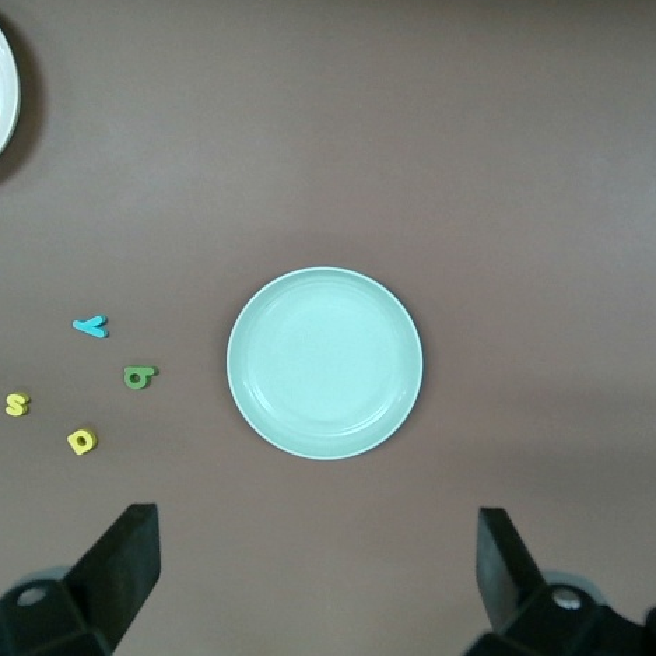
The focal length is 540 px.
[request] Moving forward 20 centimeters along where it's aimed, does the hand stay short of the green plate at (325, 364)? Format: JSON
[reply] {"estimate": true}
